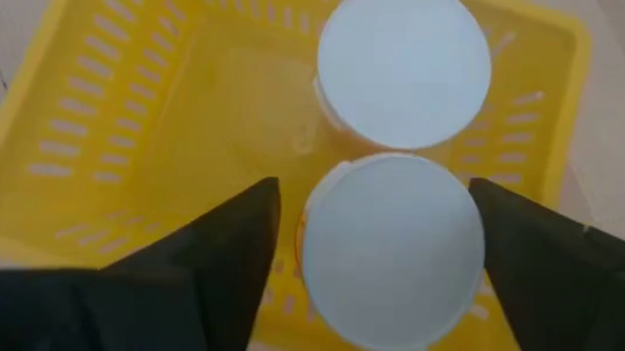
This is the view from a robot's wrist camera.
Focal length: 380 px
**By how much, and which way, is the basket located at column 119, row 86 off to the side of the gripper in centimetres?**
left: 8.7

**How far must I push the gripper forward so the fingertips line up with the basket located at column 119, row 86 in centimetres?**
3.3

